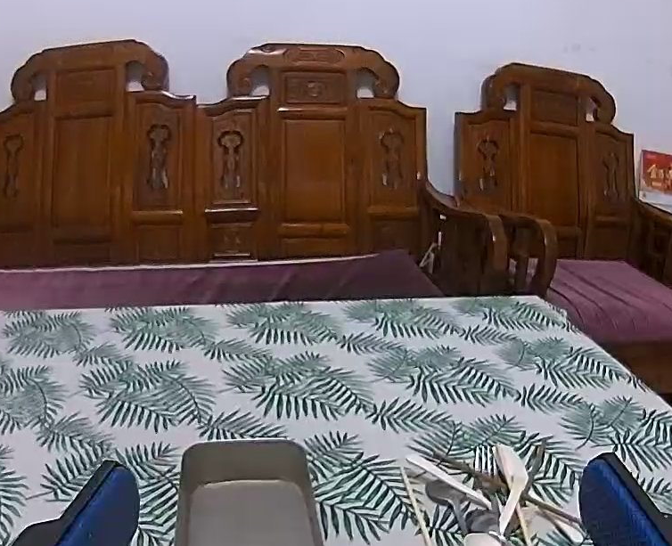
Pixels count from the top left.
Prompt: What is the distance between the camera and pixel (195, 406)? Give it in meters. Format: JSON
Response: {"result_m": 0.68}

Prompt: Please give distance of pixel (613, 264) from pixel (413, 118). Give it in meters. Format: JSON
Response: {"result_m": 0.83}

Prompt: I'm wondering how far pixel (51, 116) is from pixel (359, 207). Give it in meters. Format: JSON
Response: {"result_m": 1.02}

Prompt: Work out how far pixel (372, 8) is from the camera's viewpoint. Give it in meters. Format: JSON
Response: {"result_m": 1.60}

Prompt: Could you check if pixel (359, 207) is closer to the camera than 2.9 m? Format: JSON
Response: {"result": true}

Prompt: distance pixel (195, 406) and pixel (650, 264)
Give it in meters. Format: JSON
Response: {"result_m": 1.63}

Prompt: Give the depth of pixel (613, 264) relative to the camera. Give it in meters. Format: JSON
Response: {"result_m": 1.70}

